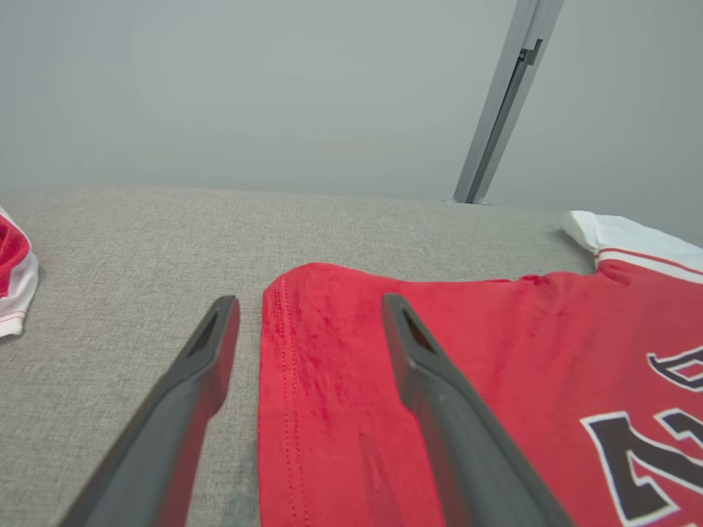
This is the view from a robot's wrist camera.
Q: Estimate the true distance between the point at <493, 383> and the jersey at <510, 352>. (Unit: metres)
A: 0.026 metres
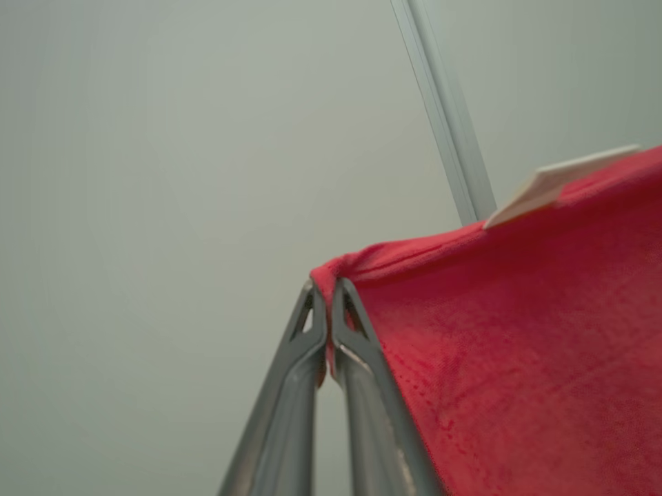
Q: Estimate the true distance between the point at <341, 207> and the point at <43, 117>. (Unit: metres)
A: 0.396 metres
